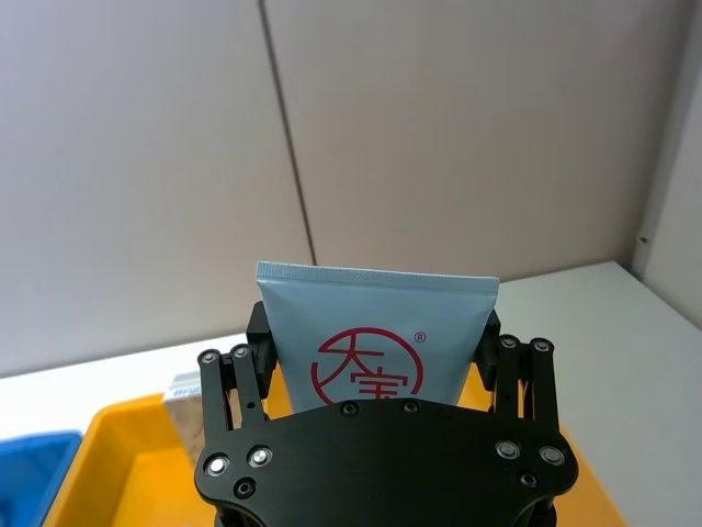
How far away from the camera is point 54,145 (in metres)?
0.401

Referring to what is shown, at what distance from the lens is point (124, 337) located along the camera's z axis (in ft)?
1.740

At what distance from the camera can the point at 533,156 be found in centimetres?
48.2

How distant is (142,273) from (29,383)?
194 mm

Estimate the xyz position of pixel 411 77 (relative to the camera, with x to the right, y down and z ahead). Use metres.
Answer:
(0.056, -0.177, 0.408)

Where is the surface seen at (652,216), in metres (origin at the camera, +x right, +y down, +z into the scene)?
(0.382, -0.059, 0.546)

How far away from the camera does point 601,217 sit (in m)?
0.554

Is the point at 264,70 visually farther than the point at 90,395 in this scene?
No

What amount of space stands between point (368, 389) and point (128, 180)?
37.6 centimetres

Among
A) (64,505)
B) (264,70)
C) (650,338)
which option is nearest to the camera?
(64,505)

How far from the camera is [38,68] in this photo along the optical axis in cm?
36.6

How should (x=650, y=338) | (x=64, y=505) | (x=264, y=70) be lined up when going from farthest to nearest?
(x=650, y=338)
(x=264, y=70)
(x=64, y=505)

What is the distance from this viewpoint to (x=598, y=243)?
57.9 cm

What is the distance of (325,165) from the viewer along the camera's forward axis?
45.0 centimetres

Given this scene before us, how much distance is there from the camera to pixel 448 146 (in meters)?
0.456

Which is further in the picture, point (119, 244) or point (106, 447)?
point (119, 244)

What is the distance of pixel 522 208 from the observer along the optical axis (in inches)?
20.50

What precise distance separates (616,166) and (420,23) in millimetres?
304

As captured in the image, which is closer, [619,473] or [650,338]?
[619,473]

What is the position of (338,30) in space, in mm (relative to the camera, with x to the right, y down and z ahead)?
(-13, -207, 381)

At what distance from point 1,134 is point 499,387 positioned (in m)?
0.473

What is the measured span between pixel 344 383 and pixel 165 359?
0.448 metres

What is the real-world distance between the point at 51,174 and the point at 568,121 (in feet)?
1.752
